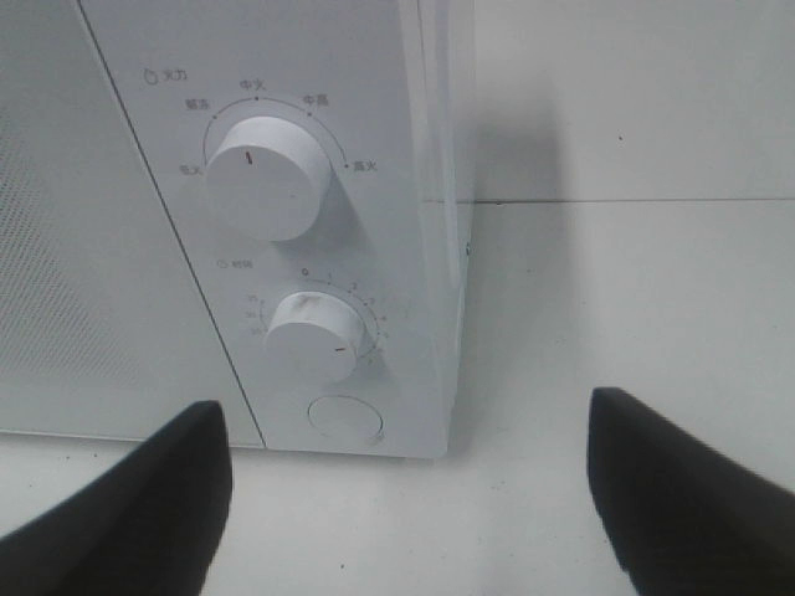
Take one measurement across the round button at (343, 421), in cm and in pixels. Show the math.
Real size ≈ 3.4 cm
Edges: (309, 421), (381, 421)
Size in the image = 381 − 309 = 72 px
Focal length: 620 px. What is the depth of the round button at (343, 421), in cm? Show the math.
Depth = focal length × real size / size in the image = 620 × 3.4 / 72 = 29.3 cm
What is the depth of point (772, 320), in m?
0.391
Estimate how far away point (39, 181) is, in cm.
22.7
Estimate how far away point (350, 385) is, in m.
0.268
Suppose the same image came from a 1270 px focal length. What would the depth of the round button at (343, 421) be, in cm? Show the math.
Depth = focal length × real size / size in the image = 1270 × 3.4 / 72 = 60.0 cm
